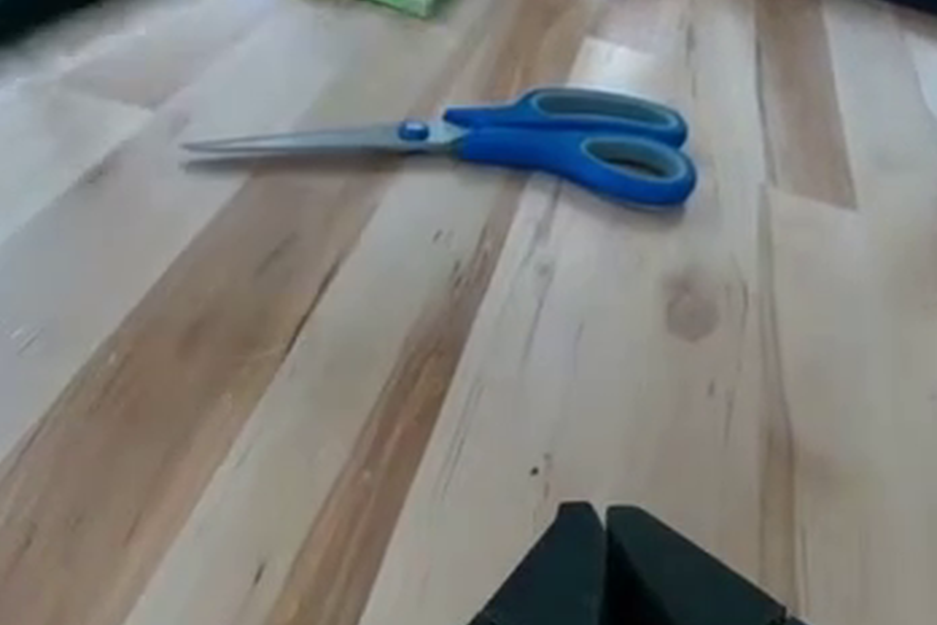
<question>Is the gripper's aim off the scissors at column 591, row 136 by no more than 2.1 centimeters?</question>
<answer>No.</answer>
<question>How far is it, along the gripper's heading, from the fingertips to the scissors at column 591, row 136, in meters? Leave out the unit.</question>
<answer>0.251</answer>
